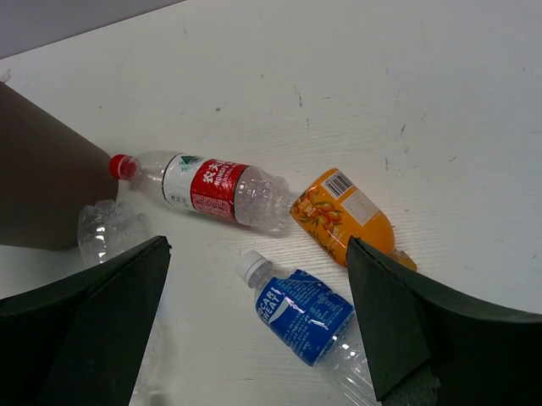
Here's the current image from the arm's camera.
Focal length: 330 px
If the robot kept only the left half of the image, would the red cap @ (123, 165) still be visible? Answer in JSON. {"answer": "yes"}
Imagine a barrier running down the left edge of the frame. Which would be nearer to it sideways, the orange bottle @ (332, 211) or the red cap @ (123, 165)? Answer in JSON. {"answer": "the red cap"}
